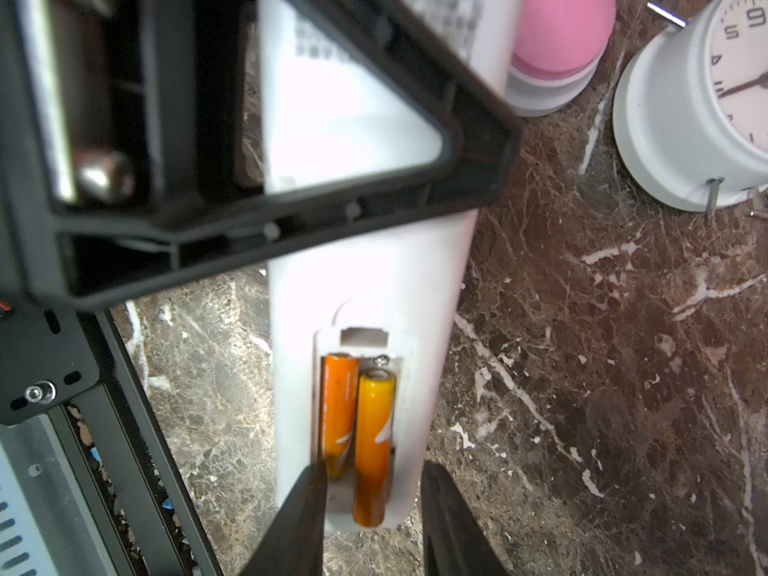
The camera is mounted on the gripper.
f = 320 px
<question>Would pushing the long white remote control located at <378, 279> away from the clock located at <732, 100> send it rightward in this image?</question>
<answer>No.</answer>
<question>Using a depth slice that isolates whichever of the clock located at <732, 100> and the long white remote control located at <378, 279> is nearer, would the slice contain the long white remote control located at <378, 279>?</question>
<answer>Yes.</answer>
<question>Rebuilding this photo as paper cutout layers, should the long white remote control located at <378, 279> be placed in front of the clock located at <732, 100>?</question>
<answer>Yes.</answer>
